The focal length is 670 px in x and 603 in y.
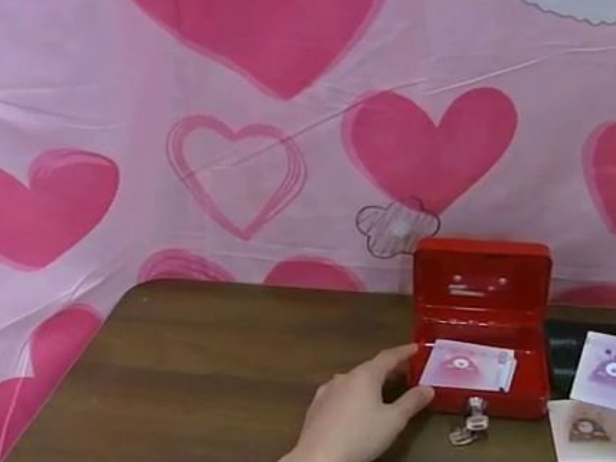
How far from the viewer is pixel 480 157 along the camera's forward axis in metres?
0.614

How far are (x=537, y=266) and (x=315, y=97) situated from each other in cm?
26.8

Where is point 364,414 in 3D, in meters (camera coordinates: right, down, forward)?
(0.044, 0.157, 0.514)

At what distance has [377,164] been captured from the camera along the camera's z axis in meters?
0.646

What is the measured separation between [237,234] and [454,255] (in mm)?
251

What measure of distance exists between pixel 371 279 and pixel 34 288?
1.119 feet

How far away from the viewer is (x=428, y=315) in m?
0.658

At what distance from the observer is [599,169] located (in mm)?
591

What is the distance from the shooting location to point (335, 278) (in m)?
0.759

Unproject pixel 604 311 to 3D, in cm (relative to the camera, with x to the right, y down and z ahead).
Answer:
(32.2, 9.7, 70.3)

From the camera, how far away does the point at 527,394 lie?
0.591 m

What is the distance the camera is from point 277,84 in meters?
0.611

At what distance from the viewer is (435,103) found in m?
0.588

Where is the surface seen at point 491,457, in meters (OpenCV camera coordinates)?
(0.155, 0.211, 0.553)

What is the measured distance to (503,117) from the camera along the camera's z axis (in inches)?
23.00

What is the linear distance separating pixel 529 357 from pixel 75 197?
463 millimetres

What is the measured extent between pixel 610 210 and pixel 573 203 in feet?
0.116
